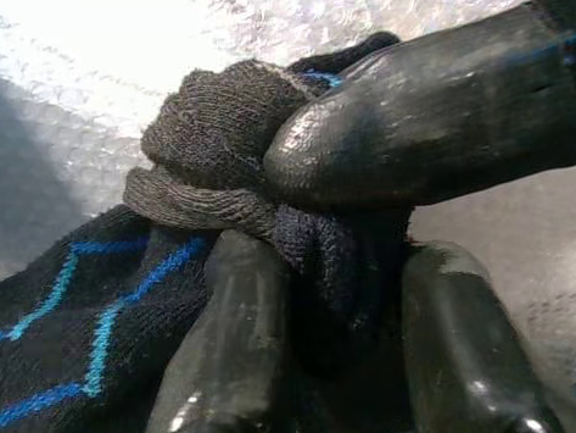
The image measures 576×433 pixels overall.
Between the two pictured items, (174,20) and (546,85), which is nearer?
(546,85)

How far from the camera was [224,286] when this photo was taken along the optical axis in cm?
7.7

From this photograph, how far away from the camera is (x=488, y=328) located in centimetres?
6.4

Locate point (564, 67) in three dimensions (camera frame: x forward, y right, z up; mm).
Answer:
(67, 38, 21)

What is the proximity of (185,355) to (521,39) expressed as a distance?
63mm

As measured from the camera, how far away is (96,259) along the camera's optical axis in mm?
106

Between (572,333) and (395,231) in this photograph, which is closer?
(395,231)

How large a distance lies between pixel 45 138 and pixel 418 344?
175mm

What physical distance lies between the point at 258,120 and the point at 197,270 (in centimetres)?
3.2

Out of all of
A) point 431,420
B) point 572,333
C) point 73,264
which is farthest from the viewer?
point 572,333

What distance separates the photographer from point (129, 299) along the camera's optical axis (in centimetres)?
10.0

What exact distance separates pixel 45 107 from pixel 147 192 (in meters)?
0.115

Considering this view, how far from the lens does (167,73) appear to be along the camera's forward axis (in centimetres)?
18.4

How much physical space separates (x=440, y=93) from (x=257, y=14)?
0.403 ft

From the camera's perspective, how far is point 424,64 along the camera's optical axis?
0.236 feet

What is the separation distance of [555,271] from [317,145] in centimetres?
19.8

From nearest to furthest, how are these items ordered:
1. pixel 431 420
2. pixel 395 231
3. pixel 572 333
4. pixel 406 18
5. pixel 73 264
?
pixel 431 420
pixel 395 231
pixel 73 264
pixel 406 18
pixel 572 333

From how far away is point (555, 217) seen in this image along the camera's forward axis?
21.6 centimetres

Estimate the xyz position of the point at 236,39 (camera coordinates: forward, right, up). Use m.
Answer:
(0.178, -0.019, 0.064)

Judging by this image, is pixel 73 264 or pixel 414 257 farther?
pixel 73 264

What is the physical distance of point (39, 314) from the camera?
10.2 centimetres

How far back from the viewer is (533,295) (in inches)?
9.22

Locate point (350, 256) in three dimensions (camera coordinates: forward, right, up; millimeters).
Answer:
(82, 10, -7)
